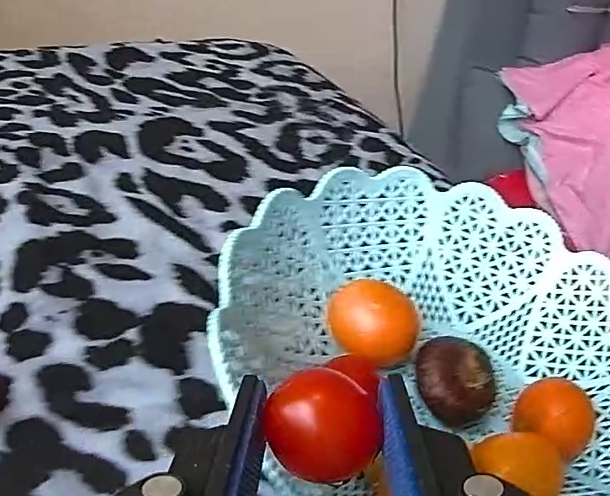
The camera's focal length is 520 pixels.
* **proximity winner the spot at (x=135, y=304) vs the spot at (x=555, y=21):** the spot at (x=135, y=304)
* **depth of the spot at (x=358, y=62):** 131.1 centimetres
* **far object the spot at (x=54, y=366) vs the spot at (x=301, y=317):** the spot at (x=301, y=317)
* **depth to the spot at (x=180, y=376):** 20.6 centimetres
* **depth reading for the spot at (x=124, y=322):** 22.0 centimetres
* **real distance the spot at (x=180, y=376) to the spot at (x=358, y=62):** 124.7 centimetres
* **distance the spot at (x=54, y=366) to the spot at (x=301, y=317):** 11.0 centimetres
